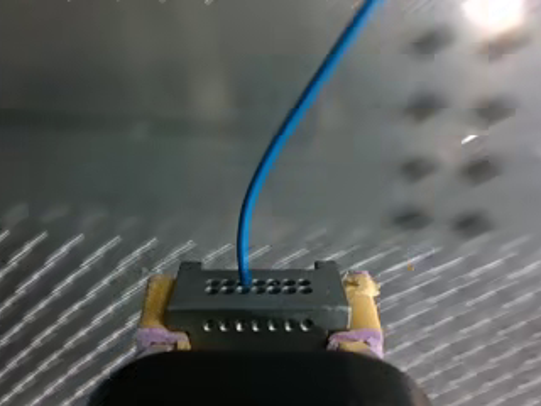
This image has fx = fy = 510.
- Answer this for the image: point (12, 51) closer to the camera than point (142, 266)? Yes or no?
- Yes.
- Answer this for the image: point (298, 78) closer to the camera than point (487, 274)? Yes or no?
- Yes.
- Report the depth value at point (163, 239).
- Somewhere near 27.0 cm.
- camera to point (14, 141) distance pls
- Close to 24.9 cm.
- How far is point (14, 141) away from point (12, 51)?
- Approximately 4.3 cm.
- Say how far point (142, 266) is from point (257, 110).
- Best guess: 10.8 cm.
- How far is point (487, 274) located from point (163, 239)?
- Estimated: 17.3 cm.
